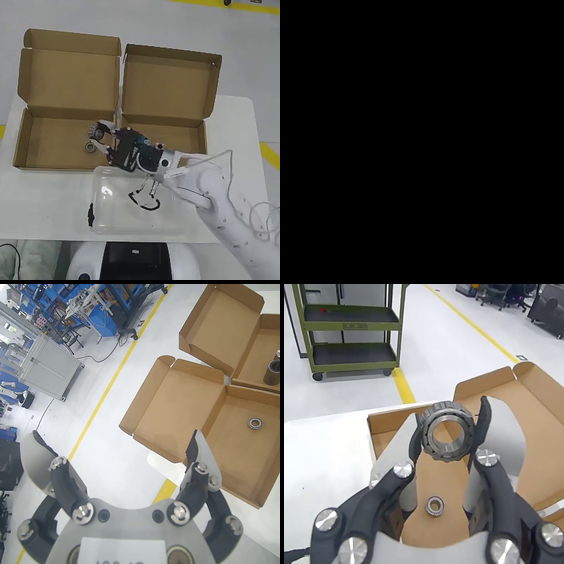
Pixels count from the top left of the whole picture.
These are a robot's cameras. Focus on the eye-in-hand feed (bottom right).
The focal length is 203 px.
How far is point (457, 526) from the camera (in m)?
0.387
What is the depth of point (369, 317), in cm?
134.2
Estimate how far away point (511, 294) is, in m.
3.062
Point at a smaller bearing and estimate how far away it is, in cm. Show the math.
Pixel: (436, 505)
Edge pixels: (435, 496), (435, 516)
Apparent size = 516 - 496 = 20 px
Actual size ~ 3.8 cm
Distance = focal length * actual size / apparent size = 203 * 3.8 / 20 = 38.6 cm
